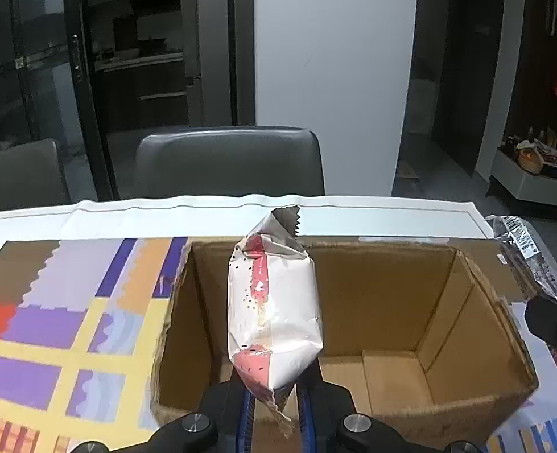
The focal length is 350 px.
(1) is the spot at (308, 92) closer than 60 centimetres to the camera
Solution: no
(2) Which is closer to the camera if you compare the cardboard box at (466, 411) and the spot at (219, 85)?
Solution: the cardboard box at (466, 411)
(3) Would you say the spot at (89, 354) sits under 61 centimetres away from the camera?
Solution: yes
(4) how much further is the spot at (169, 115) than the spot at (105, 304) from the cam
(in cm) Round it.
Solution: approx. 271 centimetres
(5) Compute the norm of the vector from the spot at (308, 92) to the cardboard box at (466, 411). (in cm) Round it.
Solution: approx. 126 centimetres
